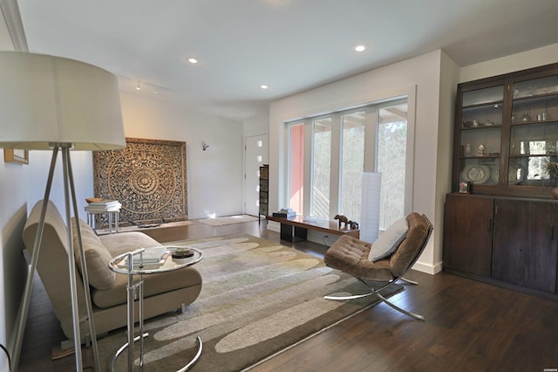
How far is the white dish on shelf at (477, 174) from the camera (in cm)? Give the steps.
Endpoints: (461, 172), (490, 174)
Actual size ≈ 35.9 cm
Size in pixels = √((490 − 461)² + (174 − 172)²) = 29 px
Focal length ≈ 260 px
Distance = focal length × actual size ÷ size in pixels = 260 × 35.9 ÷ 29 = 321.9 cm
